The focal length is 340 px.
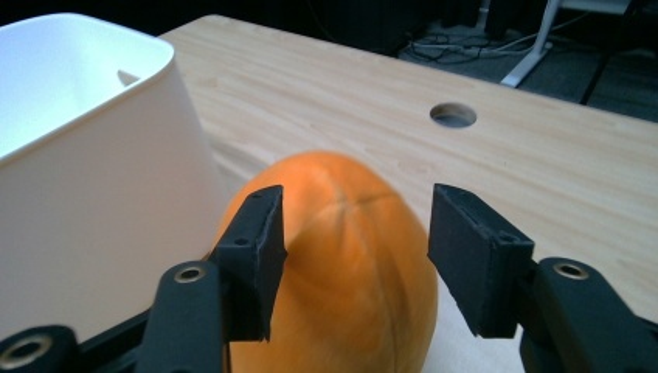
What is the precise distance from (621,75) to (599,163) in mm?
1732

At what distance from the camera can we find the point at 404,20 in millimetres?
1733

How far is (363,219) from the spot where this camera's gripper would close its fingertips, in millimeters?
8

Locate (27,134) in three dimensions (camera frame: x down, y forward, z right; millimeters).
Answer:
(-43, 277, -249)

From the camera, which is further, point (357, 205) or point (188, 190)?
point (188, 190)

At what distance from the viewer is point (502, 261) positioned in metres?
0.070

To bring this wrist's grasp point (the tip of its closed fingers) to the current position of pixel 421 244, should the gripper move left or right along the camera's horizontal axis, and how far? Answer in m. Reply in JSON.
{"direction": "right", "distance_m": 0.029}

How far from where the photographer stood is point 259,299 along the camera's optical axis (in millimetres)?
71

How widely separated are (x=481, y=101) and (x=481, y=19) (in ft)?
6.440

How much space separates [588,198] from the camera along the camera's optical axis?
28.1 cm

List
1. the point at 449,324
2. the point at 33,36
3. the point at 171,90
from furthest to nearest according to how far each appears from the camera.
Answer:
1. the point at 33,36
2. the point at 449,324
3. the point at 171,90

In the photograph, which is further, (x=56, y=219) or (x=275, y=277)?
(x=56, y=219)

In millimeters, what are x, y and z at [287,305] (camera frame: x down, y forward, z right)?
(39, 109, -13)

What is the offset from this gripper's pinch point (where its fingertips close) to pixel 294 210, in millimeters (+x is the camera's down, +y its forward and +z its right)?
(2, 10, -21)

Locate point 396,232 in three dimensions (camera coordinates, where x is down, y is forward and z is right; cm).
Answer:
(1.7, 12.7, 2.6)

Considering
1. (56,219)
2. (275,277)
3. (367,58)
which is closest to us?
(275,277)

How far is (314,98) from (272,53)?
0.156 metres

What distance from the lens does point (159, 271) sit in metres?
0.225

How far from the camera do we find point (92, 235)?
0.177 meters

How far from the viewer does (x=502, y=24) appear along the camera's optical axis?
1.829m

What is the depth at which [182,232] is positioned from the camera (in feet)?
0.750

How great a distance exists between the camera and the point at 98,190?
0.169m

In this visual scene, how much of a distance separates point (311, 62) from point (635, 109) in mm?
1563

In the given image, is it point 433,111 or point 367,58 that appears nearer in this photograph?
point 433,111

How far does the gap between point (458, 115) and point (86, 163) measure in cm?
35.3

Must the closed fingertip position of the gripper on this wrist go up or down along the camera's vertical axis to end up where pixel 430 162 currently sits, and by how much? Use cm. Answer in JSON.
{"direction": "up", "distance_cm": 3.0}

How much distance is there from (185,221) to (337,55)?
14.38 inches
